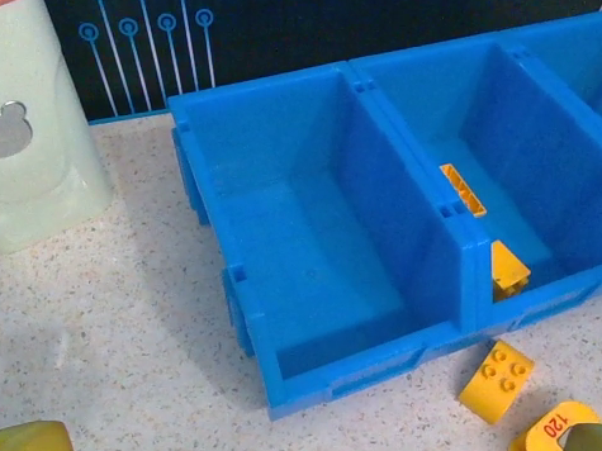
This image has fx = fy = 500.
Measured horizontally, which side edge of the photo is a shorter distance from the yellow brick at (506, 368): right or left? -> right
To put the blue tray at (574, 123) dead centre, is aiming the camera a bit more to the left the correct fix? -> no
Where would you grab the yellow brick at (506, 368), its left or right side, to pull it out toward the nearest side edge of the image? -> right
